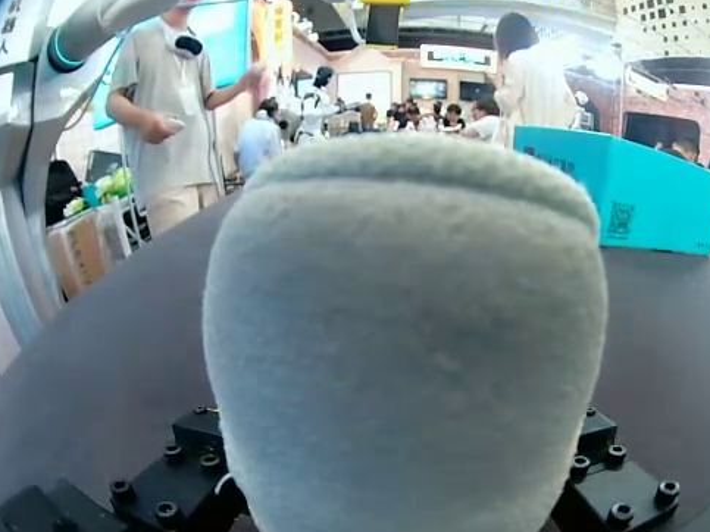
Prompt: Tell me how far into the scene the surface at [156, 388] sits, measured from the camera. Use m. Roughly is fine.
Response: ~0.15 m

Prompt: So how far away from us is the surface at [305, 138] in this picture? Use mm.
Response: ~3096 mm

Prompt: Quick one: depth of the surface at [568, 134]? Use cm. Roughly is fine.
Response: ~34 cm

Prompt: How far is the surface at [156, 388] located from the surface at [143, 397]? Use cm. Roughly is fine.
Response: ~1 cm

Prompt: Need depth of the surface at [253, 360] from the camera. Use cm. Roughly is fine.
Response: ~5 cm

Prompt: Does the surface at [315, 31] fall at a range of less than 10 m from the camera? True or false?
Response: true

